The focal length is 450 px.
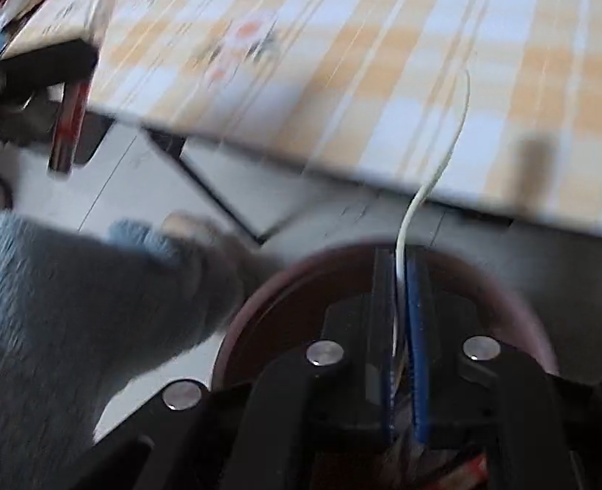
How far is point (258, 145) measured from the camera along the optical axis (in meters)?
0.222

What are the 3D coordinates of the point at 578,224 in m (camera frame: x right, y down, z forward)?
(0.101, -0.004, 0.145)

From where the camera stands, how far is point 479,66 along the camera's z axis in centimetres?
18.9

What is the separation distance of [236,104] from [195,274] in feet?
1.238

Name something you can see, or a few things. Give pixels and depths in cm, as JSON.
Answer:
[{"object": "worktop", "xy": [542, 13], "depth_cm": 18.7}]

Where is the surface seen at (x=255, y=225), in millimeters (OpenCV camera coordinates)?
(-85, -35, 840)

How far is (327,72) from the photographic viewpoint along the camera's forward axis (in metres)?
0.226

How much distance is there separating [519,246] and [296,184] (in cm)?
41.4

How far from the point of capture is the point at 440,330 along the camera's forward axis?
0.297 feet

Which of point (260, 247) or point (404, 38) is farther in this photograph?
point (260, 247)

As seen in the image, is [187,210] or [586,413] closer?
[586,413]

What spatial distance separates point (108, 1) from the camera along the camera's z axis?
15.1cm

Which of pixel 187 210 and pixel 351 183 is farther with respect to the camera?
pixel 187 210

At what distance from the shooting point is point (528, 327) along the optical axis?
27.5 cm

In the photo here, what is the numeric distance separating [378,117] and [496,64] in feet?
0.207

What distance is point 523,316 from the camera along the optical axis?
0.280 meters

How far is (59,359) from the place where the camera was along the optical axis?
0.331 meters

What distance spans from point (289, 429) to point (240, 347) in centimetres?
31.1
